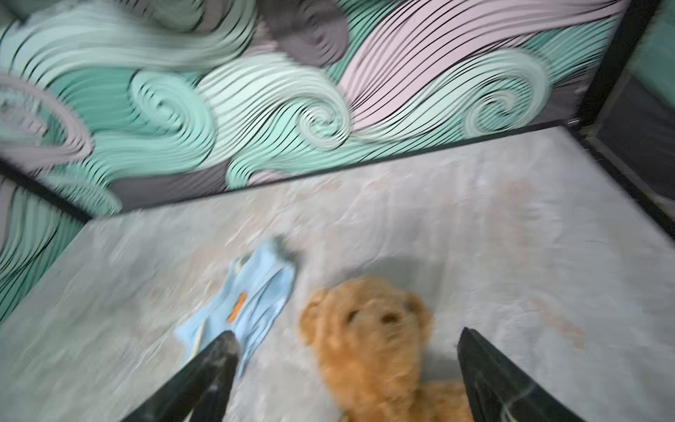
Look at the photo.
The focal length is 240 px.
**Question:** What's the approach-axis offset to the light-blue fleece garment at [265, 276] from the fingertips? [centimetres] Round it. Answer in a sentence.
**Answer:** For the fingertips to be even with the light-blue fleece garment at [265, 276], the arm must advance 21 centimetres.

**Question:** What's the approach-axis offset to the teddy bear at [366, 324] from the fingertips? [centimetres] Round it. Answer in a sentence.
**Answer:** For the fingertips to be even with the teddy bear at [366, 324], the arm must advance 8 centimetres.

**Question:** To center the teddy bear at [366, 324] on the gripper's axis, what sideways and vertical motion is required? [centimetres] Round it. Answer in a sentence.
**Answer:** Aligning the claw with the teddy bear at [366, 324] in the gripper frame takes 2 centimetres right and 9 centimetres down.

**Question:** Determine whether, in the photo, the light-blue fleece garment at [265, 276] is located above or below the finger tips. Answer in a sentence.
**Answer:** In the photo, the light-blue fleece garment at [265, 276] is above the finger tips.

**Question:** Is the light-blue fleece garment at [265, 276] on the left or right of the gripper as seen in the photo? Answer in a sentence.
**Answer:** From the hand's current position, the light-blue fleece garment at [265, 276] is to the left.

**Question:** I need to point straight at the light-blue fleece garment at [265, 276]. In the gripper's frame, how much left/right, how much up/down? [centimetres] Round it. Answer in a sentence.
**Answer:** The sideways and vertical offset from the gripper's axis to the light-blue fleece garment at [265, 276] is 12 centimetres left and 16 centimetres down.

